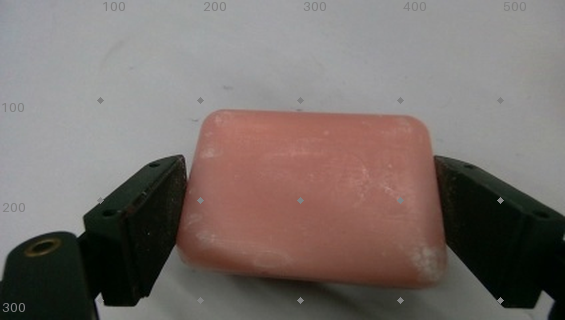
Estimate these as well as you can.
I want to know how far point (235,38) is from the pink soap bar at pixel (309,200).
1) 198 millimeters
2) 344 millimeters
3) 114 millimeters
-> 3
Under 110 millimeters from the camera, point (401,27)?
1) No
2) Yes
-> 1
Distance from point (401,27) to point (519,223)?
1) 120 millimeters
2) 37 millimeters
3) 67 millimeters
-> 1
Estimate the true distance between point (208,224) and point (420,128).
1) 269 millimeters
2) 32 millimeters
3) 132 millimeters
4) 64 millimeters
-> 4
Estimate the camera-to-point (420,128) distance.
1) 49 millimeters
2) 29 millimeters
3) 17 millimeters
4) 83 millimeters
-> 4
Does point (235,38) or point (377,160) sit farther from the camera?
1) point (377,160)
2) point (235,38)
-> 2
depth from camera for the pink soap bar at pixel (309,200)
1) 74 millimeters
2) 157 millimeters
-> 1
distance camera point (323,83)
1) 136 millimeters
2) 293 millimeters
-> 1
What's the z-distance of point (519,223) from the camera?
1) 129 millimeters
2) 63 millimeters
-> 2
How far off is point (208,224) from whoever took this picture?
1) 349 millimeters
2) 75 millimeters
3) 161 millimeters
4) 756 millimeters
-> 2
